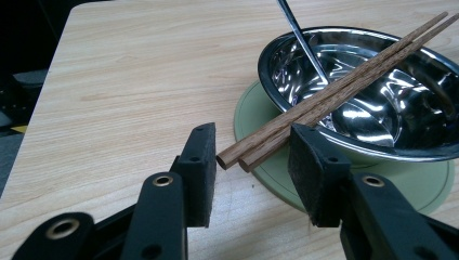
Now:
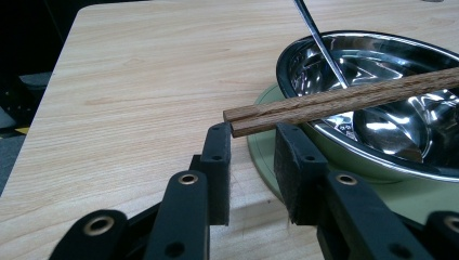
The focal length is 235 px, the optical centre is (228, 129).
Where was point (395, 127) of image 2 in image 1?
[369, 115]
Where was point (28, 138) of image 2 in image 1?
[28, 132]
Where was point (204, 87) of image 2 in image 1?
[194, 82]
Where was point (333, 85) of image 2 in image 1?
[313, 78]
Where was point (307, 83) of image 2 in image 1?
[288, 77]
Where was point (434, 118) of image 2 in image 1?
[403, 106]
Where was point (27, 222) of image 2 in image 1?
[31, 208]
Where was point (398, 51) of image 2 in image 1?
[374, 45]
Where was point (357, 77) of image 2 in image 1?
[335, 71]
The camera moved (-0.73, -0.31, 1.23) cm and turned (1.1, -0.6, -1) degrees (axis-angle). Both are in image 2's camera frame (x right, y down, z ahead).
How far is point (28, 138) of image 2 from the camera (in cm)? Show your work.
Match in image 1: (28, 132)
Lens distortion: small
Without the rotation = (28, 132) rotated by (-1.1, 0.6, 1) degrees = (32, 133)
Shift in y = 133 - 138 = -5 px, too small to triangulate
Estimated depth ≈ 17.0 cm
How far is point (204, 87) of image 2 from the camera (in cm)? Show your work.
Match in image 1: (194, 82)
Lens distortion: small
Without the rotation = (194, 82) rotated by (-1.1, 0.6, 1) degrees = (197, 86)
Shift in x = 197 - 204 = -7 px, too small to triangulate
Estimated depth ≈ 21.3 cm
